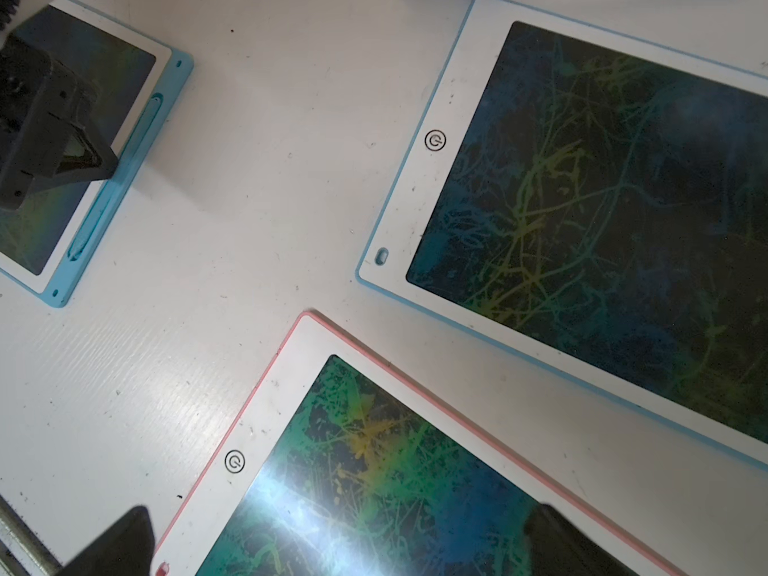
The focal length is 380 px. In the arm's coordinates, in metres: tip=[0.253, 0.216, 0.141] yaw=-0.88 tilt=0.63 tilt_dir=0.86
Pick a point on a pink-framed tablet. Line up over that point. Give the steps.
Pink-framed tablet: at (343, 543)
Going straight down, the gripper lands at: (358, 446)
Offset right in the picture ≈ -0.009 m
Offset up in the picture ≈ -0.050 m
Picture right, in the arm's axes = (cos(yaw), sin(yaw)) = (cos(-0.88), sin(-0.88)) = (0.637, -0.771)
Picture up, in the arm's axes = (-sin(yaw), cos(yaw)) = (0.771, 0.637)
Move = offset right × picture right + offset up × picture up = -0.009 × (0.637, -0.771) + (-0.050) × (0.771, 0.637) = (-0.044, -0.025) m
Target = tip + move = (0.253, 0.216) + (-0.044, -0.025) = (0.209, 0.191) m
Length of the move = √((-0.044)² + (-0.025)²) = 0.051 m
Lined up already (within 0.02 m)? 0.051 ≥ 0.02, so no
